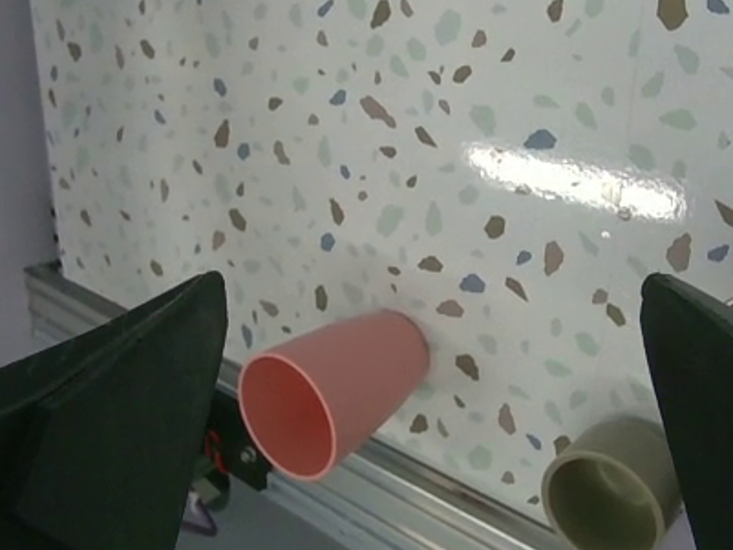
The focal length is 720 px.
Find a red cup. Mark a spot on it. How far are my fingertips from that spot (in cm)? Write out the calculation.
Where the fingertips would meet: pixel (431, 291), depth ≈ 14.9 cm
Red cup: pixel (333, 395), depth ≈ 39.1 cm
Ahead = object depth - fingertip depth = 39.1 - 14.9 = 24.2 cm
Right of the fingertips ≈ -5.6 cm
Down from the fingertips ≈ 8.6 cm
Straight-line distance = √(ahead² + right² + down²) = √(24.2² + (-5.6)² + 8.6²) = 26.3 cm
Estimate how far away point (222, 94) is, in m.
0.54
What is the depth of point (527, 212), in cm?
40.9
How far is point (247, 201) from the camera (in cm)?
55.2
